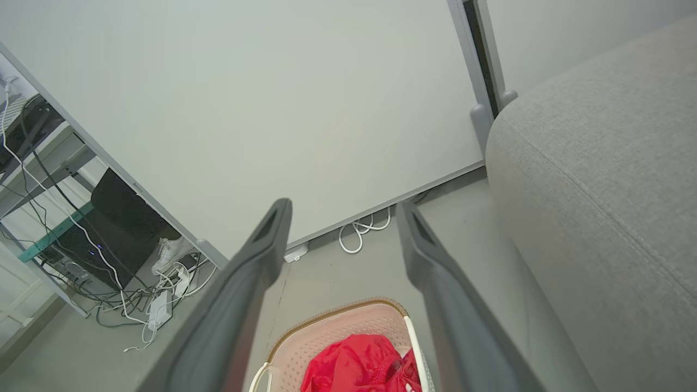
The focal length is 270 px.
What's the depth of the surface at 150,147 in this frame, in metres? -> I'd say 0.737m.
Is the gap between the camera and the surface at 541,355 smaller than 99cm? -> yes
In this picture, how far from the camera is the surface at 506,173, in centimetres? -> I'd estimate 38.5cm.
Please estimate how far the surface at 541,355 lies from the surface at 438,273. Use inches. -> They're about 21.0in apart.
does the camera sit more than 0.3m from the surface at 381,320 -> yes
